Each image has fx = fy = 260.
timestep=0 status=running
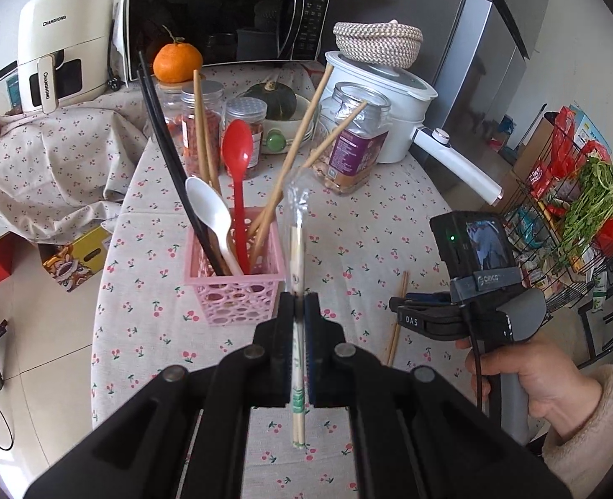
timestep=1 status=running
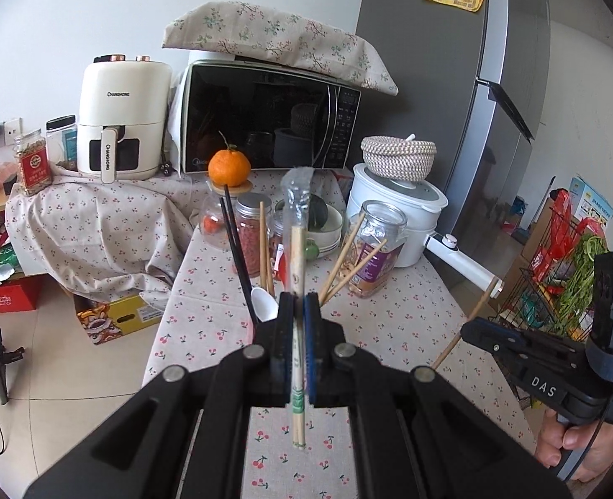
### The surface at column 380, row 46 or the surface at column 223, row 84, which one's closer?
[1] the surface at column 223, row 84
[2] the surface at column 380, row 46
[1]

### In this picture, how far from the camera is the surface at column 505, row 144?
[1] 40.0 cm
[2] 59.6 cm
[2]

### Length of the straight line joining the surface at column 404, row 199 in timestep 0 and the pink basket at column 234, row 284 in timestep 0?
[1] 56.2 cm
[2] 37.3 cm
[2]

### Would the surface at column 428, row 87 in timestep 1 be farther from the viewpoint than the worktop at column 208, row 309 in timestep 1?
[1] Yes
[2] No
[1]

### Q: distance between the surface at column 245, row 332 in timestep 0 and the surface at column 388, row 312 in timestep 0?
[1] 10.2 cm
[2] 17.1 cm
[2]

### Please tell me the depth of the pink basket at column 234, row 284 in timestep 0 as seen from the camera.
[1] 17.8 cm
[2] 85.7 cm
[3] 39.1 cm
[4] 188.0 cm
[1]

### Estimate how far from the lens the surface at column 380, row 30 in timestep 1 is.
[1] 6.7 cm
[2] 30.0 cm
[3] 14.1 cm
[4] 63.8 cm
[4]

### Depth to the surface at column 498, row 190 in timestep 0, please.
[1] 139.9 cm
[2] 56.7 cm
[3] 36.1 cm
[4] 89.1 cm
[3]

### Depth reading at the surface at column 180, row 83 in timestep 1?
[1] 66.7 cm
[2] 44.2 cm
[2]

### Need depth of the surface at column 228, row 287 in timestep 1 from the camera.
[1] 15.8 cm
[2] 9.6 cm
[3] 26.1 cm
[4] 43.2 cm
[4]

